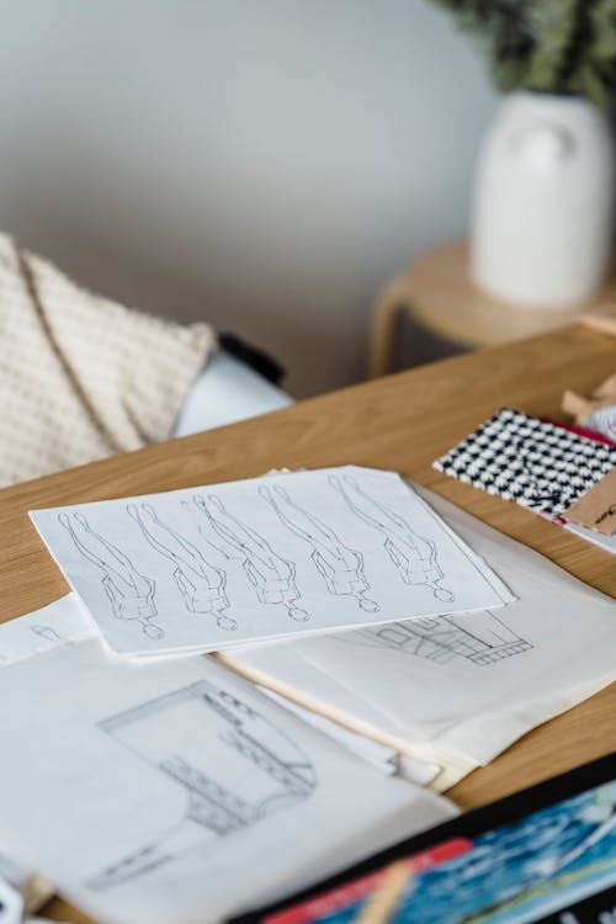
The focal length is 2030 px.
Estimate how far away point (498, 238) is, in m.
2.555
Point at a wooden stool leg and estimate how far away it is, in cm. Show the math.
Location: (385, 328)
Edge pixels: (373, 377), (396, 280)
Size in the image = √((396 - 373)² + (377 - 280)²) = 100 px
True size ≈ 13.0 cm
Distance from the camera = focal length · true size / size in the image = 2030 · 13.0 / 100 = 263.9 cm
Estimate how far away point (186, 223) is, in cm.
252.9
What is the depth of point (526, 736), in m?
1.252
